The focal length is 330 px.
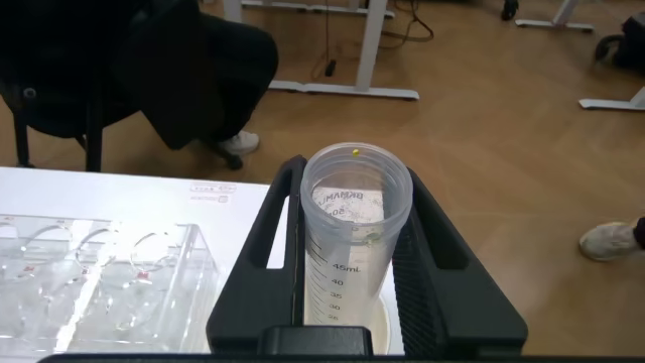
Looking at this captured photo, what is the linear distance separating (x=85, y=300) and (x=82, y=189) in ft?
0.582

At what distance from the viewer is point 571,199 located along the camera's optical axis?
4.209 ft

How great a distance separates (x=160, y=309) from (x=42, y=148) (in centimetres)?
152.9

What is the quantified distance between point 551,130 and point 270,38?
1396mm

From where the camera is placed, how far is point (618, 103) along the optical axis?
1647 mm

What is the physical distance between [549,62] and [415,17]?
2.854 feet

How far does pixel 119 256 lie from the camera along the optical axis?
0.723 feet

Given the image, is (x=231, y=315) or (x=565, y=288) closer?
(x=231, y=315)

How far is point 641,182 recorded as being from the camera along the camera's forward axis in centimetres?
136.4

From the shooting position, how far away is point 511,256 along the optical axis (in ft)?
3.629

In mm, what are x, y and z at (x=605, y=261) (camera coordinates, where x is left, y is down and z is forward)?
(-982, 263, 1115)

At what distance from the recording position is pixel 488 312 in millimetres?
74

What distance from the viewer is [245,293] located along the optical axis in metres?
0.077

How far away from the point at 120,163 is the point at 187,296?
1.283m

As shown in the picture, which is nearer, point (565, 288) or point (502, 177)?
point (565, 288)

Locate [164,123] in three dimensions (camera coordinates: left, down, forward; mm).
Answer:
(392, -156, 823)

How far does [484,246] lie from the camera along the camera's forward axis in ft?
3.687

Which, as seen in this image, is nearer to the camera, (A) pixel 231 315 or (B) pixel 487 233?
(A) pixel 231 315

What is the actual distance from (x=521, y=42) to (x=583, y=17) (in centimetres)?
76.2

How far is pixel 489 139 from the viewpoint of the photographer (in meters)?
1.482

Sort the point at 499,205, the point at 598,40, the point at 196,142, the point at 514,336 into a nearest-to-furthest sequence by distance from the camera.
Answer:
the point at 514,336 < the point at 499,205 < the point at 196,142 < the point at 598,40

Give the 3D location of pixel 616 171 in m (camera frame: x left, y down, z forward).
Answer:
(-1.275, -0.057, 1.394)

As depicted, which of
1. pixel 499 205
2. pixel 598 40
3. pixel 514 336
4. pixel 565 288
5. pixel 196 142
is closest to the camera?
pixel 514 336
